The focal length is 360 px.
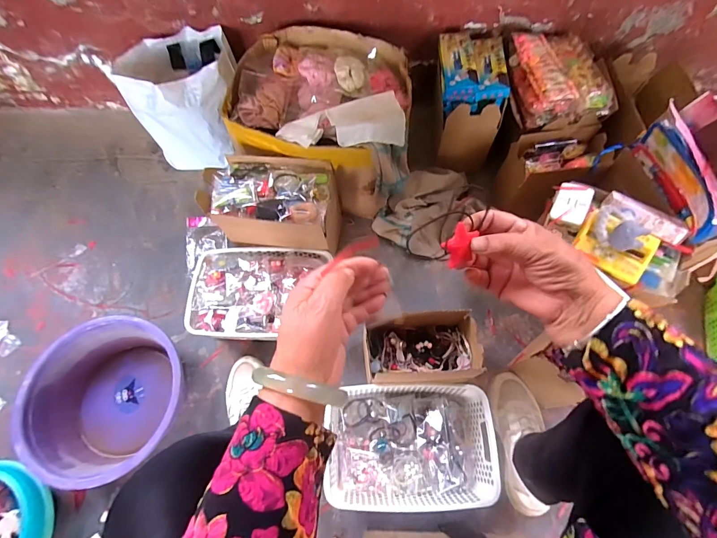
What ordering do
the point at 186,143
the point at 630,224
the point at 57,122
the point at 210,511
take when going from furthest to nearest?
the point at 57,122 > the point at 186,143 > the point at 630,224 > the point at 210,511

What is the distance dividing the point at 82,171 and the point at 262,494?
112.8 centimetres

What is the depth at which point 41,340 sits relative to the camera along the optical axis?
808mm

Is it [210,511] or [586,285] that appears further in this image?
[586,285]

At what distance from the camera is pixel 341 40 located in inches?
32.84

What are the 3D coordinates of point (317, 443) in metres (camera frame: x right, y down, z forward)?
(-0.031, 0.130, 0.264)

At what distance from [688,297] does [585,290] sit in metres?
0.818

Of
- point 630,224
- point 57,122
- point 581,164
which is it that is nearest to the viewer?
point 630,224

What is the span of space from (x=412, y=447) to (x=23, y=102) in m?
1.407

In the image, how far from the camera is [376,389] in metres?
0.713

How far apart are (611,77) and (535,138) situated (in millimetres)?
216

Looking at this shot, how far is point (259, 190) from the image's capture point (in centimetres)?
70.6

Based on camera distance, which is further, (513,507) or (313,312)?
(513,507)

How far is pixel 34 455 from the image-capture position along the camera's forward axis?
0.637 meters

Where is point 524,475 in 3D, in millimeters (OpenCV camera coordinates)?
(285, 355, 612)

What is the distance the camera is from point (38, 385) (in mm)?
673

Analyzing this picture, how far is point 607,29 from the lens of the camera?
2.965 feet

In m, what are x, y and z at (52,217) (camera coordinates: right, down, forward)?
(-0.815, -0.137, 0.947)

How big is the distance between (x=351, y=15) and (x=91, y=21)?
0.632 metres

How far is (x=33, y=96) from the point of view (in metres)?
1.031

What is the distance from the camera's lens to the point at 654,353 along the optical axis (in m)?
0.259

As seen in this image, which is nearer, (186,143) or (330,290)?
(330,290)

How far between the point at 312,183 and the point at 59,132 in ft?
2.877
